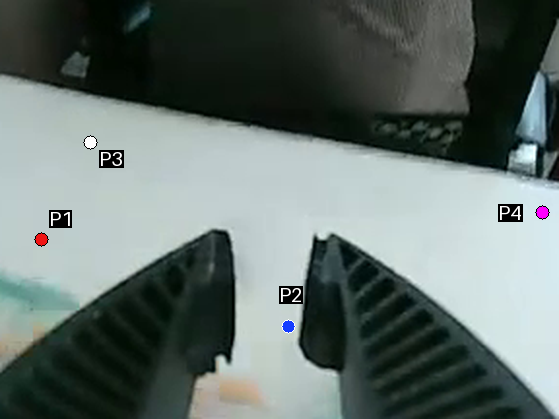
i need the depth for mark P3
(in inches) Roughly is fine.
24
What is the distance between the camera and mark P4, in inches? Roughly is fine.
23
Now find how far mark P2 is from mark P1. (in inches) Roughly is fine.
6
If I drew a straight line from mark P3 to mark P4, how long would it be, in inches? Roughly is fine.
12
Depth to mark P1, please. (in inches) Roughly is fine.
20
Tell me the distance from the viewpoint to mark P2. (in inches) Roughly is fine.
18
